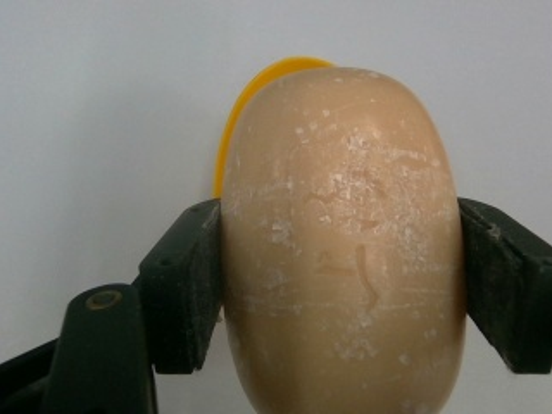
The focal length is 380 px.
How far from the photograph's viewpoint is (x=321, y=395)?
64 mm

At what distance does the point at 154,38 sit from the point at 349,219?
17.9cm

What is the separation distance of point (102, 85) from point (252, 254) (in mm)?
160

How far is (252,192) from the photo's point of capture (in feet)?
0.245

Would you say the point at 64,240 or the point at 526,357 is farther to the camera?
the point at 64,240

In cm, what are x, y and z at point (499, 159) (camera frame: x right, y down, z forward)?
(12.0, -2.6, 19.2)

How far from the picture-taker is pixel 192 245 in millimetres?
72

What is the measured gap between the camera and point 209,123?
0.189 m

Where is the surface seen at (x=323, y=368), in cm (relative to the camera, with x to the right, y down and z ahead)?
(0.8, 2.8, 6.4)

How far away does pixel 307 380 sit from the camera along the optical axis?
65 mm

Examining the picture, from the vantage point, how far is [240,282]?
75 mm

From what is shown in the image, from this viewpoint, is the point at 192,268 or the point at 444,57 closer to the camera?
the point at 192,268

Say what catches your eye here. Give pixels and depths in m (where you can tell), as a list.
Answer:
- orange dish (263, 94)
- beige oval soap bar (344, 240): 0.065 m

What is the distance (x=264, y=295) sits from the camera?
0.227ft

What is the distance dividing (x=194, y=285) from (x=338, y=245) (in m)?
0.027

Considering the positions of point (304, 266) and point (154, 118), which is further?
point (154, 118)

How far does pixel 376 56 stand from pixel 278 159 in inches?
6.40

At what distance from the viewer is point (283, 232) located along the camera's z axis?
0.068 m
